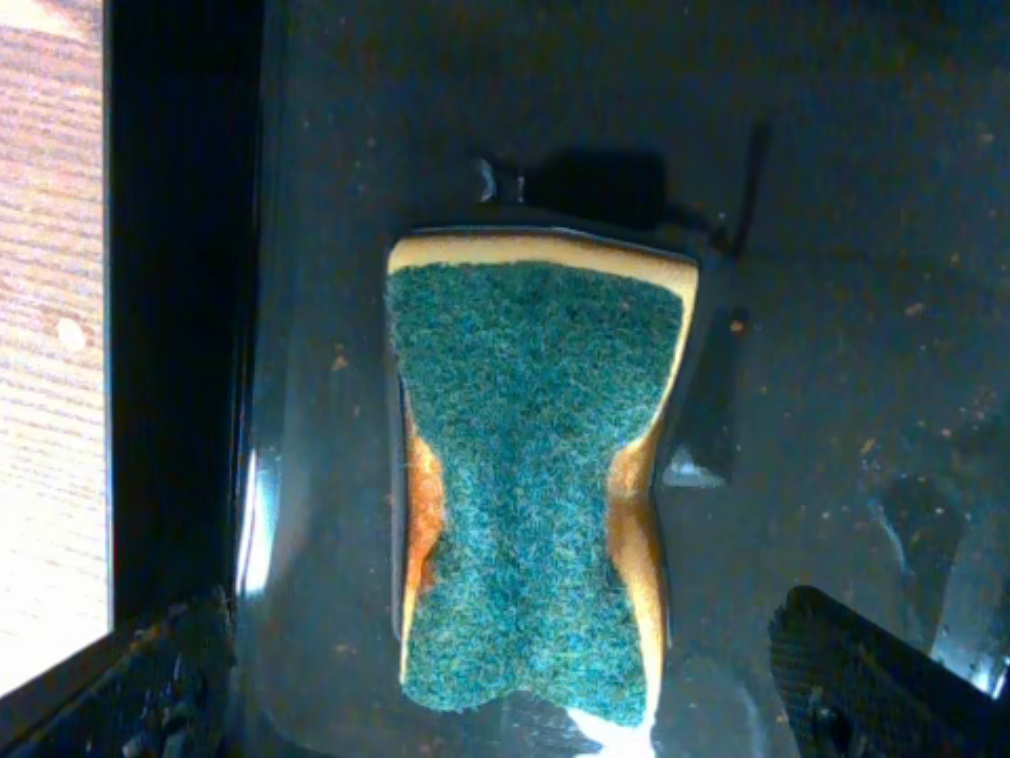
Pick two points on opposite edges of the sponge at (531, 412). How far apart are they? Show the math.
Actual size ~ 8.3 cm
Endpoints: (509, 690), (546, 235)
Apparent size = sqrt((546 - 509)**2 + (690 - 235)**2) = 457 px
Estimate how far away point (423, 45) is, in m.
0.131
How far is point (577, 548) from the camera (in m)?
0.121
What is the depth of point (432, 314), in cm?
11.3
